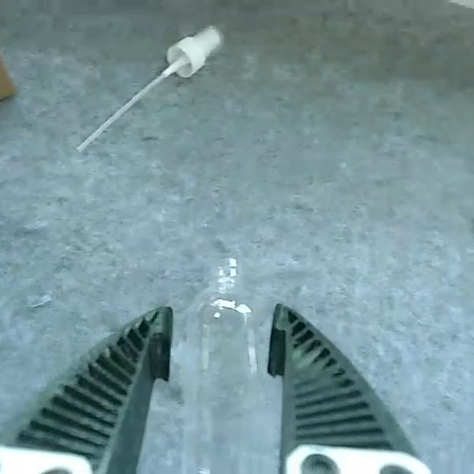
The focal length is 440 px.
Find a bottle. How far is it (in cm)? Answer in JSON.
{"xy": [221, 370], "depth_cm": 24.4}
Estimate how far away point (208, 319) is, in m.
0.25
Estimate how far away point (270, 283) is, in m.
0.27
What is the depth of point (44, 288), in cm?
25.2
